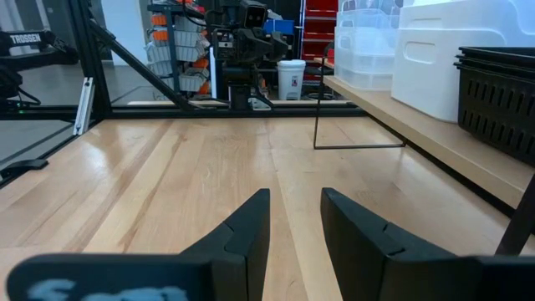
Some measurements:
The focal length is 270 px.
Q: Please state the horizontal and vertical adjustment that aligns the gripper's axis with the basket at column 496, row 89. [cm]
A: 15.6 right and 3.1 up
Q: Forward gap along the approach axis between gripper tips and the basket at column 496, row 89? [cm] Number only.
A: 10.5
